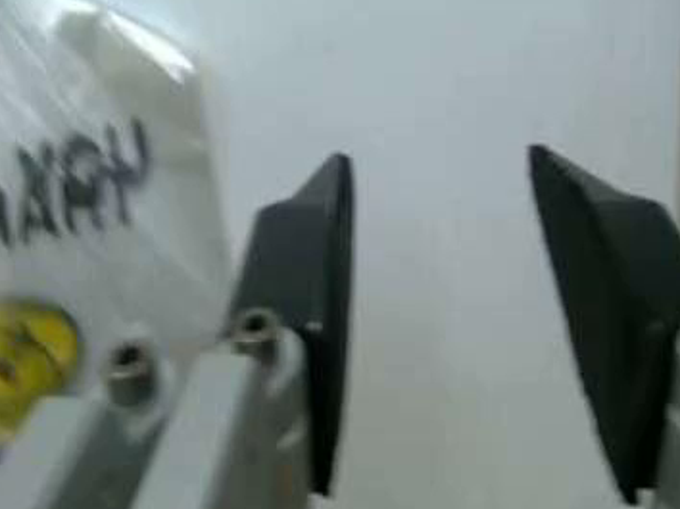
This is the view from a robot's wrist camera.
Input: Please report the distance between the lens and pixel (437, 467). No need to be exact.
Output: 21 in
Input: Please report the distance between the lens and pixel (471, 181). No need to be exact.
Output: 19 in
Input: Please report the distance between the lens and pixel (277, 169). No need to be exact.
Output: 18 in
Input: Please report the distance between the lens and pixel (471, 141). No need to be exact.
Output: 18 in
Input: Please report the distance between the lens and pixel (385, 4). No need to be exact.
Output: 17 in
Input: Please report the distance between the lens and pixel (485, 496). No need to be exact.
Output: 22 in
